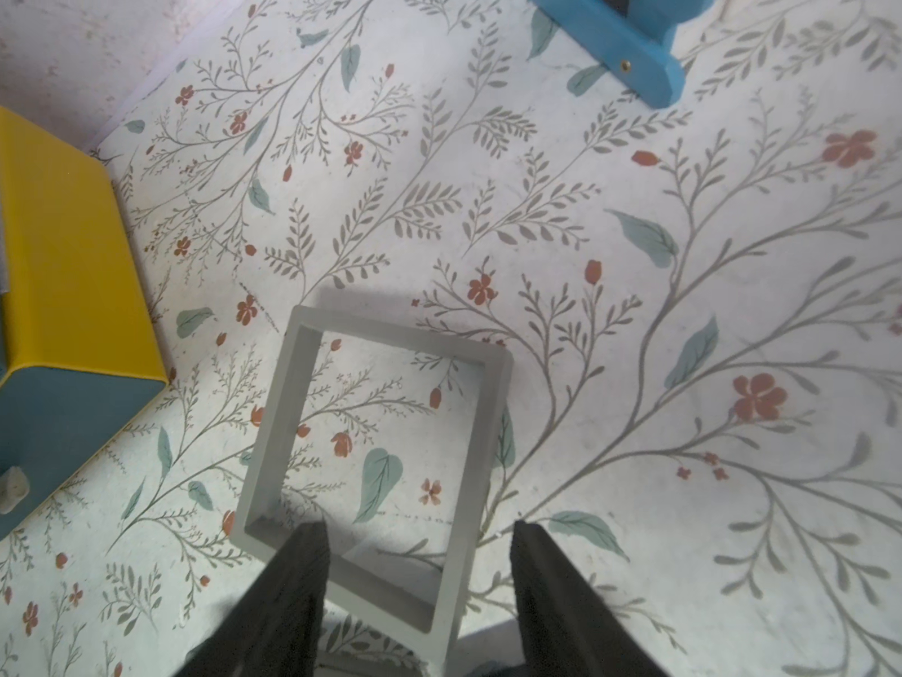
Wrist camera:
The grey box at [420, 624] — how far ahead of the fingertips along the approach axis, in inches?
0.9 inches
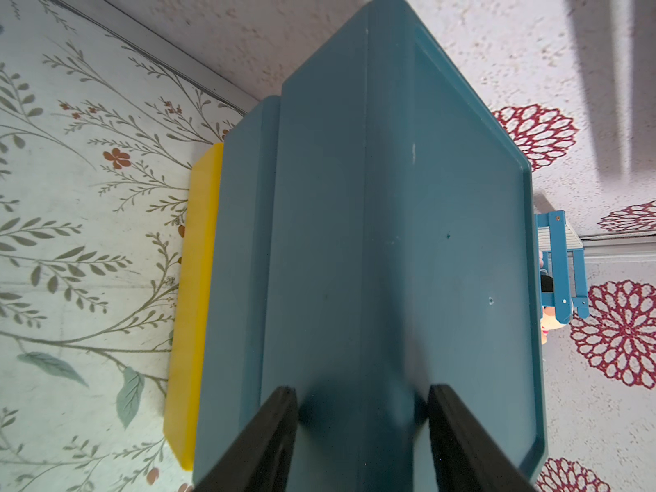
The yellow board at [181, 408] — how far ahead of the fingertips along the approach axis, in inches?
2.0 inches
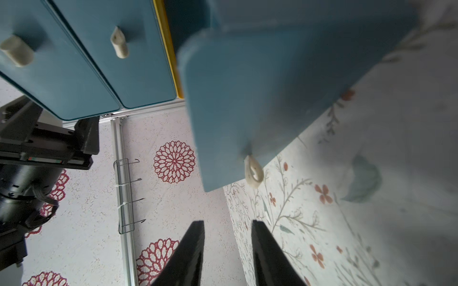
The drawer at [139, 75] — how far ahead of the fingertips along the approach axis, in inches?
5.5 inches
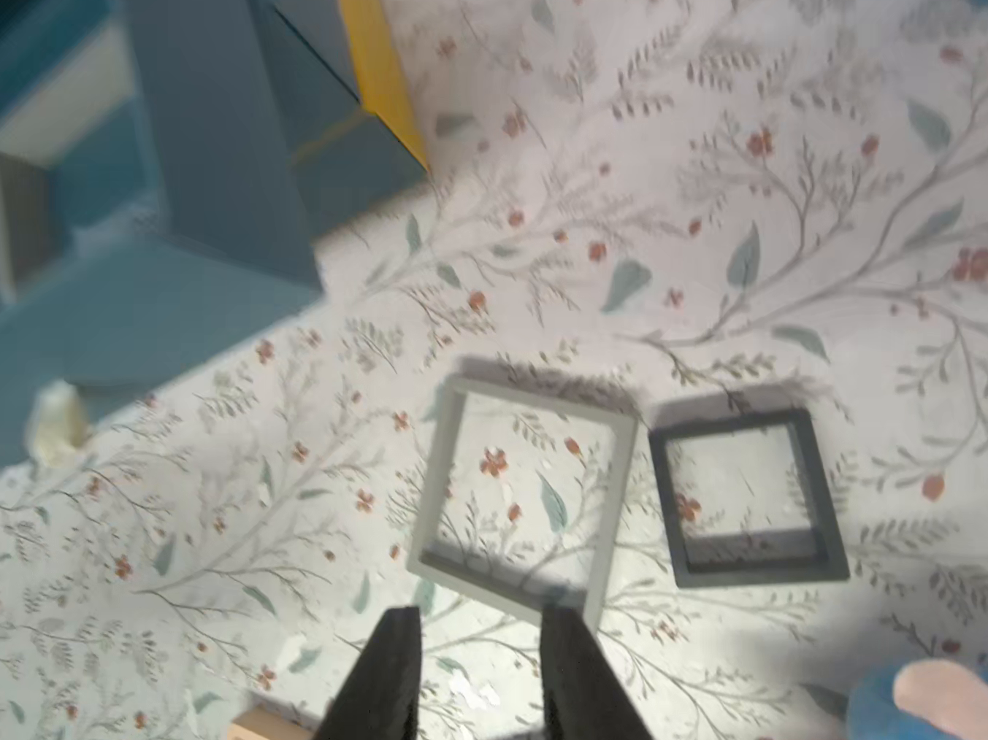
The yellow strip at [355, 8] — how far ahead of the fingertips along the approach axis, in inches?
11.6 inches
